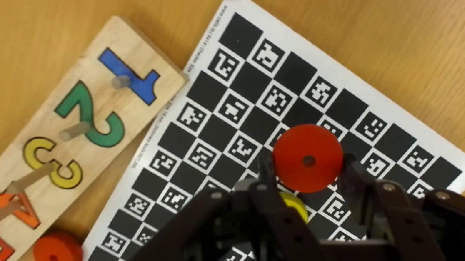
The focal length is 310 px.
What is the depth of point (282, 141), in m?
0.16
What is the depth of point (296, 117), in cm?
19.6
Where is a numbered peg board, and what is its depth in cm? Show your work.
Location: (51, 120)
Edges: (29, 121), (95, 179)
Size in pixels = sqrt((95 - 29)^2 + (179 - 121)^2) = 88 px
True size ≈ 5.3 cm
Depth = focal length * true size / size in pixels = 310 * 5.3 / 88 = 18.7 cm
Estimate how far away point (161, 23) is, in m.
0.19
